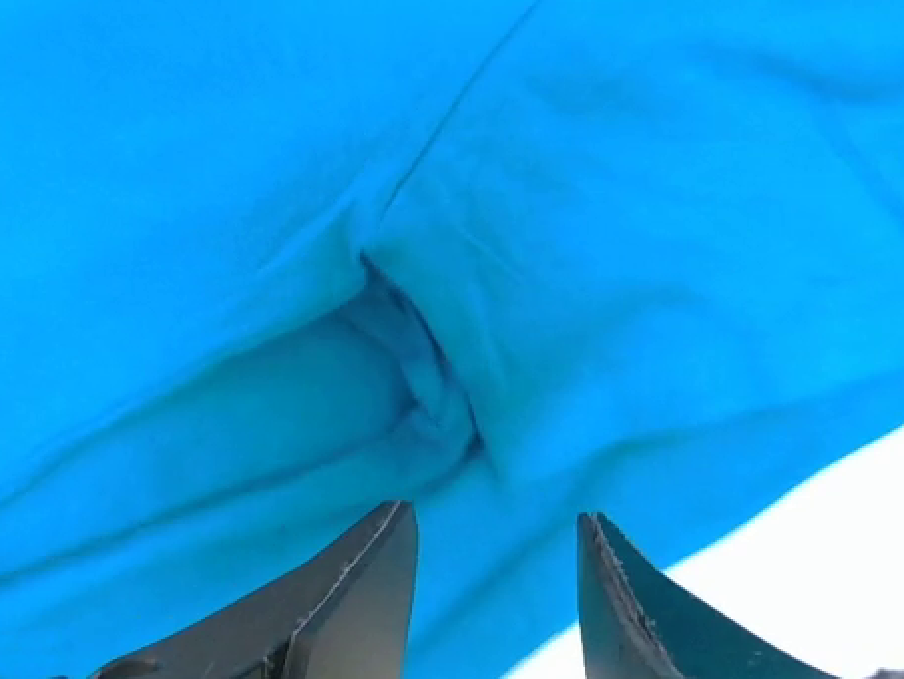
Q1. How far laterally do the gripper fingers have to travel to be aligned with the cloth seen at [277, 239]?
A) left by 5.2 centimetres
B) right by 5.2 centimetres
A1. A

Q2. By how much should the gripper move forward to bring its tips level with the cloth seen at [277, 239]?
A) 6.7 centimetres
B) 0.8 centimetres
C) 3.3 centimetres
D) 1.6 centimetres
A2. A

